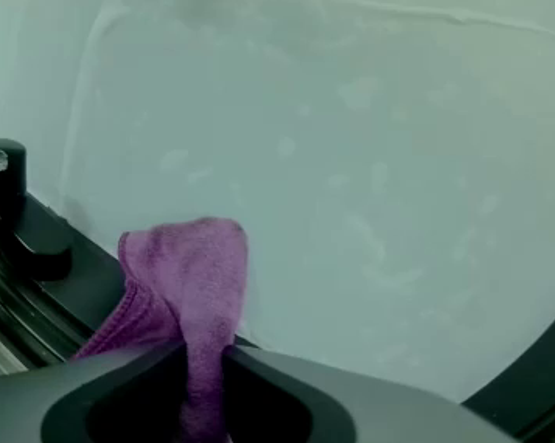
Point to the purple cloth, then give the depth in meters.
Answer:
(187,277), 0.103 meters

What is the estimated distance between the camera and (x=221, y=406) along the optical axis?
0.298 feet

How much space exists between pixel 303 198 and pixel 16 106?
215 millimetres

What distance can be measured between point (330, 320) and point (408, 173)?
9.2 cm

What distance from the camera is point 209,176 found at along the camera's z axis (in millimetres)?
113

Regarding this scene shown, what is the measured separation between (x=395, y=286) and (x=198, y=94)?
0.145 metres

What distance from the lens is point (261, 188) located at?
0.376 ft

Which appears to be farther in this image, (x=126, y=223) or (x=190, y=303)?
(x=126, y=223)

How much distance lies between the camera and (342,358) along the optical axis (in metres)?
0.150

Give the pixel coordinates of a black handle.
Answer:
[3,193]

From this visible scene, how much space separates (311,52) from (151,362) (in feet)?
0.469

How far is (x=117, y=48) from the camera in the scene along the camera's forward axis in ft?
0.294

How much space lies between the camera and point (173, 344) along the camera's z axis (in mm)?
88

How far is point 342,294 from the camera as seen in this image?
0.133m

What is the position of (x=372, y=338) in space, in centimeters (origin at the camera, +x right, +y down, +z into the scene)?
(6.3, 7.3, 14.3)

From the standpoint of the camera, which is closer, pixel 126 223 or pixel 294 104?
pixel 294 104

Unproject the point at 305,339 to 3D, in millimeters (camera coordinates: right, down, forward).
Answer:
(20, 75, 145)

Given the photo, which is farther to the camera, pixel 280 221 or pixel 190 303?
pixel 280 221

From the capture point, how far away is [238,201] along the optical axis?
4.61 inches
